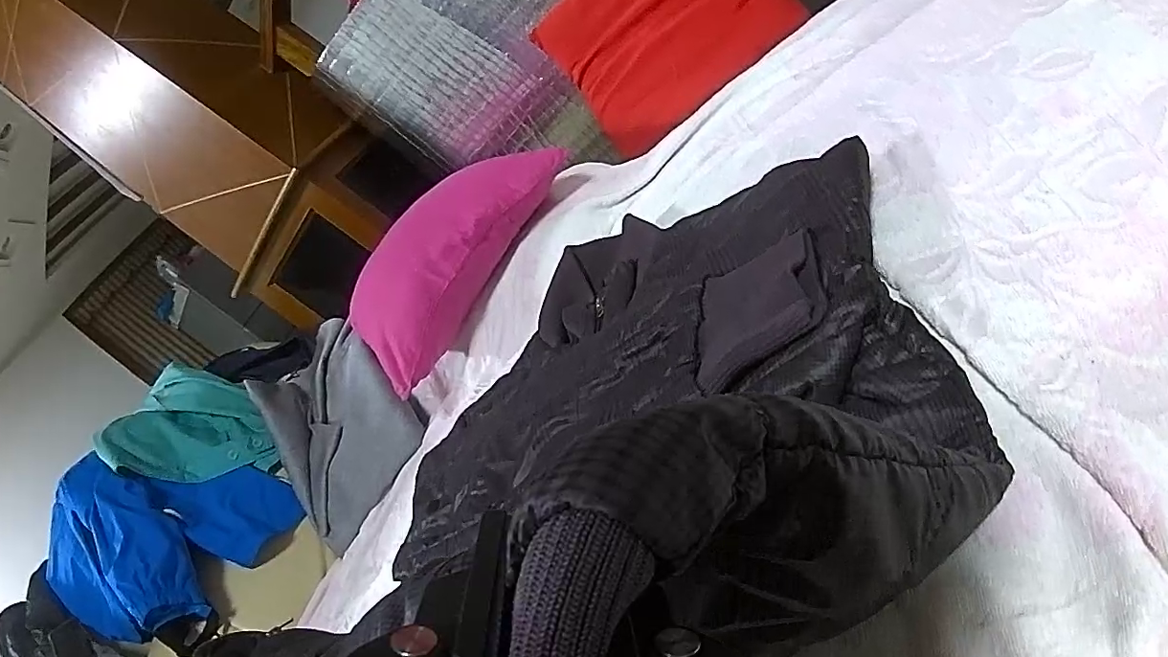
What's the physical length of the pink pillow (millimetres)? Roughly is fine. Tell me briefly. Probably 330 mm.
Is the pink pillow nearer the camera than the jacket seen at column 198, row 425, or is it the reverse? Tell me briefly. The pink pillow is the nearer one.
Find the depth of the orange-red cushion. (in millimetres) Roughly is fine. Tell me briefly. The orange-red cushion sits about 771 mm away.
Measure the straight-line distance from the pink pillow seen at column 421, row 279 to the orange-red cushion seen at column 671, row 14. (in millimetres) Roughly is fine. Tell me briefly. Best guess: 559 mm.
